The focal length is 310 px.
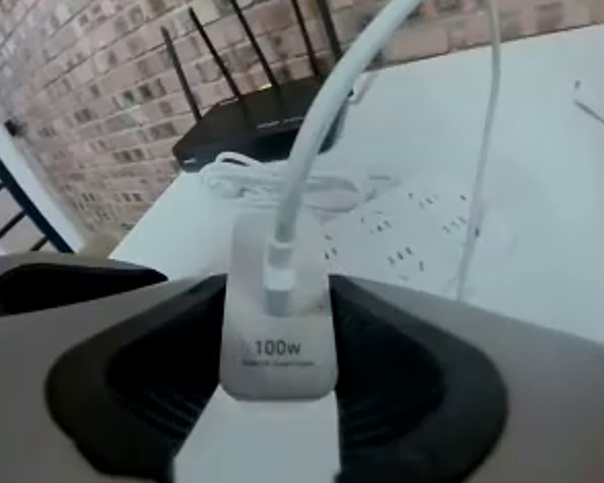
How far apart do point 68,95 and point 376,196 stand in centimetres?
105.5

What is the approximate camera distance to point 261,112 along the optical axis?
1.327ft

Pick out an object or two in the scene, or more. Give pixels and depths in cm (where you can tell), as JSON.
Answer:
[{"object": "cable", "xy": [354, 56]}, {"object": "charger", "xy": [278, 352]}, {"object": "power strip", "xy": [422, 216], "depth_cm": 23.6}]

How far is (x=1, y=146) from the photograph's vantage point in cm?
94.7

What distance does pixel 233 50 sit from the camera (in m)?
0.52

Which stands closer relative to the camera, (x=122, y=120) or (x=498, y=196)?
(x=498, y=196)

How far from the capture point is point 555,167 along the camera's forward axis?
0.711 feet

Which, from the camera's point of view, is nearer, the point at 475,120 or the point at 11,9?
the point at 475,120

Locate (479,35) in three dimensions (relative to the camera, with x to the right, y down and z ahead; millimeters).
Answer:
(294, -300, 379)

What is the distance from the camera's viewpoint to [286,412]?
0.622 feet

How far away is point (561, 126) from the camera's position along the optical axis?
23.6 cm

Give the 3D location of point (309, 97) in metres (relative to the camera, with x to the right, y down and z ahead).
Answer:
(0.011, -0.188, 0.379)

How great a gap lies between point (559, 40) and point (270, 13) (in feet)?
1.59

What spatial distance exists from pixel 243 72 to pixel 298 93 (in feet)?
0.76

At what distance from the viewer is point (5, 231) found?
116.7cm

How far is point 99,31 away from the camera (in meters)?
0.56

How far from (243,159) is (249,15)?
34.5cm

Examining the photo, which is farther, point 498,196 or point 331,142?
point 331,142
